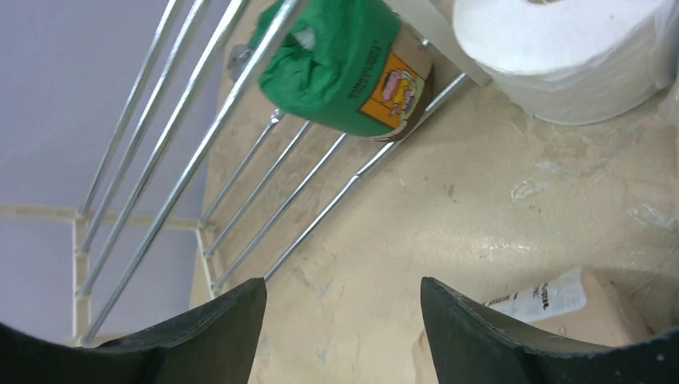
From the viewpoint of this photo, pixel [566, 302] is 7.0 inches away.
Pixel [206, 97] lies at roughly 25.8 inches from the camera.
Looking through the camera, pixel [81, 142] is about 20.4 inches away.
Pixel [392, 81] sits 10.1 inches from the camera.
